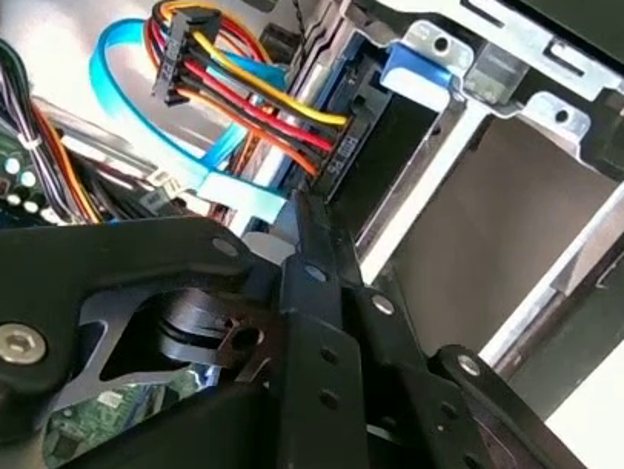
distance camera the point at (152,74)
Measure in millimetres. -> 304 mm
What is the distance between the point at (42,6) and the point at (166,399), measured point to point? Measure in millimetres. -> 213 mm
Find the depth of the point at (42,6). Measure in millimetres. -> 288 mm
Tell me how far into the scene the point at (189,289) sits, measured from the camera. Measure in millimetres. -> 104 mm
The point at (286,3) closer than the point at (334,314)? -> No
